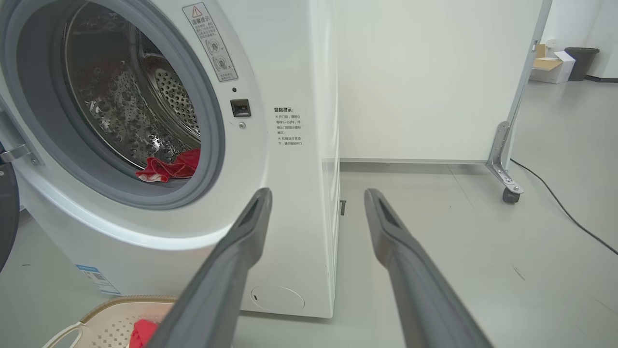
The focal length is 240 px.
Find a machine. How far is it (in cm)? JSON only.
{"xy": [142, 80], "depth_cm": 60.7}
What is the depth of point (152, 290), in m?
0.498
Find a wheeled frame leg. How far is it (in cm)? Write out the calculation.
Pixel: (512, 192)
Opposite edges: (496, 133), (509, 202)
Size in pixels = sqrt((509 - 496)**2 + (202 - 133)**2) = 70 px
Actual size ~ 23.8 cm
Distance from the camera = focal length * actual size / size in pixels = 240 * 23.8 / 70 = 81.6 cm
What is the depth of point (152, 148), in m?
0.559
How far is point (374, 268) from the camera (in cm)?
59.1
